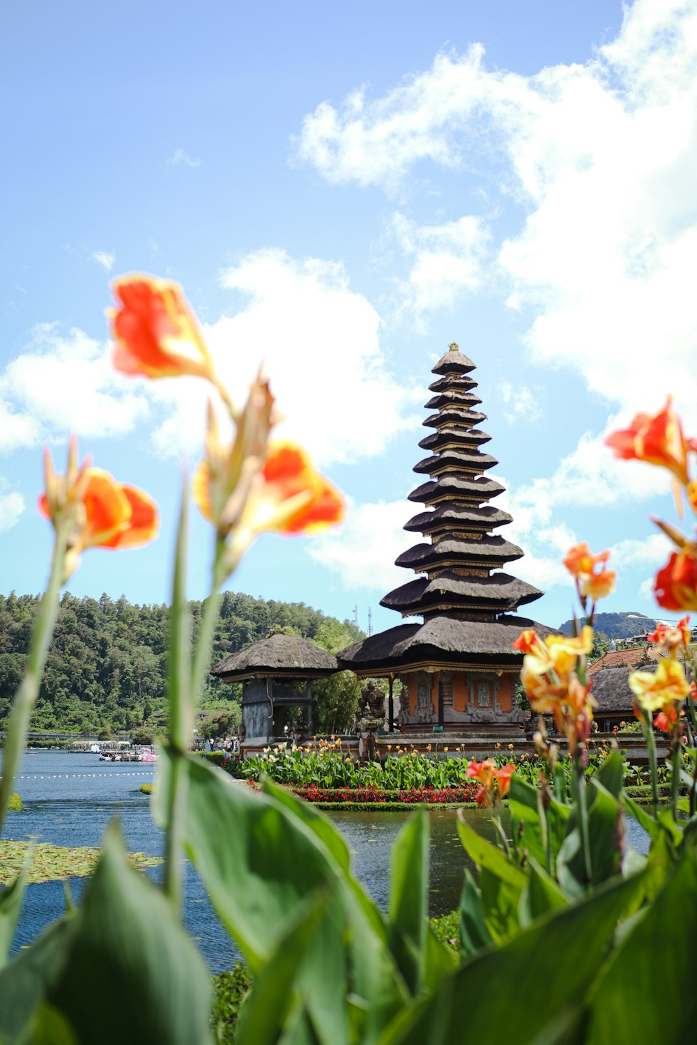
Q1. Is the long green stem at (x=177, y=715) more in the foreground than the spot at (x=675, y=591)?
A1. yes

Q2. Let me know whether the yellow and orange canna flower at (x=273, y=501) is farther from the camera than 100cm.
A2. no

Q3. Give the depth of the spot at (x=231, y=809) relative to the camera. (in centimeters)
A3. 93.2cm

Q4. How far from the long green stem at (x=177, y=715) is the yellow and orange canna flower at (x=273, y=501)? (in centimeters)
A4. 17.8cm

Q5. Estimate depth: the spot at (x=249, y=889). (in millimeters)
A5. 926mm

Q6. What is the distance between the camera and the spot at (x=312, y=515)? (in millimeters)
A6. 889mm

